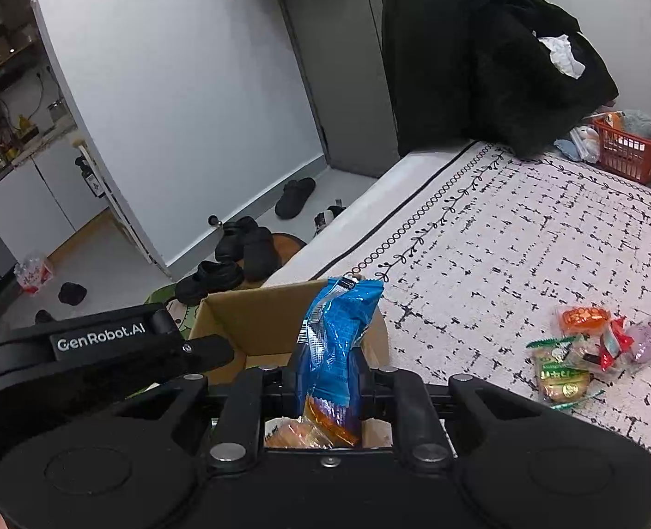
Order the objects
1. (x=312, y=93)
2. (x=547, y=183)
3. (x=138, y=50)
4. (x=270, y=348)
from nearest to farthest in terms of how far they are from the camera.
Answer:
1. (x=270, y=348)
2. (x=547, y=183)
3. (x=138, y=50)
4. (x=312, y=93)

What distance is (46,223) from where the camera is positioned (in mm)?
1693

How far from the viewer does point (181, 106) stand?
107.5cm

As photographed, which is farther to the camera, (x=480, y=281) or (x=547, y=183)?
(x=547, y=183)

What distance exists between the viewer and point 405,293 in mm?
361

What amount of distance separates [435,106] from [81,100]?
1049 millimetres

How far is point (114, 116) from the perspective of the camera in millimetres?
918

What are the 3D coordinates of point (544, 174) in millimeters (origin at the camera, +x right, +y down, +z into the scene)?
(326, -135, 427)

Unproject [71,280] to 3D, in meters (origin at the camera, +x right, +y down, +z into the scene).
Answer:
(-1.440, 0.083, 1.567)

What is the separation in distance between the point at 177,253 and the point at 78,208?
1242 mm

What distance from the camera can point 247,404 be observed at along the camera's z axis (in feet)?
0.244

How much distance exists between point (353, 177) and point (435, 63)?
42.19 inches

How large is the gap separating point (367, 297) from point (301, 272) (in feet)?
0.914

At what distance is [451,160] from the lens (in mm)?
513

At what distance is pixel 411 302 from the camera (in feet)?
1.137

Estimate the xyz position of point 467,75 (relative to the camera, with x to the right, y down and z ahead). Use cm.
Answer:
(21.3, -28.7, 43.4)

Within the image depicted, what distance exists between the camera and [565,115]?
18.80 inches

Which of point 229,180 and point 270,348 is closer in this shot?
point 270,348

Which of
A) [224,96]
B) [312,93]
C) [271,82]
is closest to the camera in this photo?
[224,96]

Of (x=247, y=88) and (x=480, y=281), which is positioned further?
(x=247, y=88)

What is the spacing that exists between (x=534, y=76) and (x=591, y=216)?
272mm

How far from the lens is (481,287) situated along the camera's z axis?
0.334 m

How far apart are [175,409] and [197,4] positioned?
54.18 inches
